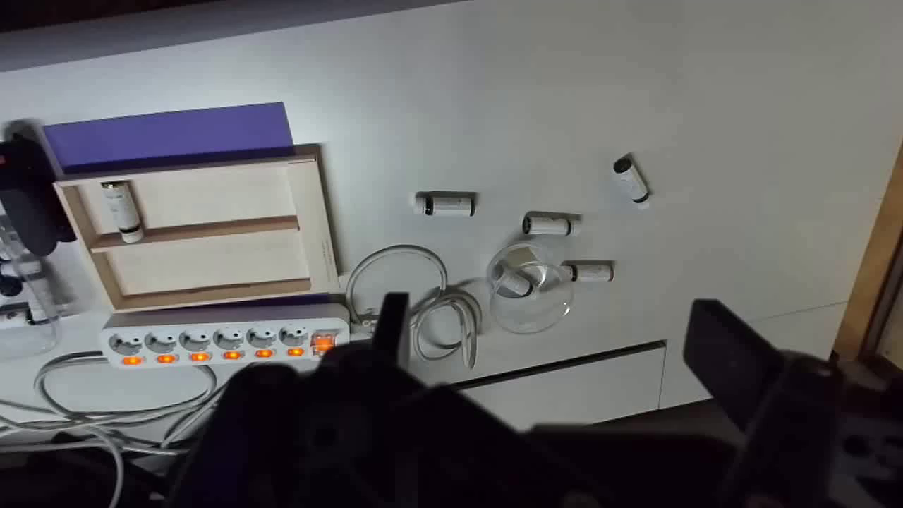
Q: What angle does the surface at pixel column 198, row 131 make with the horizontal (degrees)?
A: 0
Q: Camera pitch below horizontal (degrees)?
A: 59
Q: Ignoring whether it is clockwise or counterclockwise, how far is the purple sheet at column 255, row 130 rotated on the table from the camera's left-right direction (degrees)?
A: 3
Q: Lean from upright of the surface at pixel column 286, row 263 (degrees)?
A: 90
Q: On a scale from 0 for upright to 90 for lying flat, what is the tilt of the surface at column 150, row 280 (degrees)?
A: 90
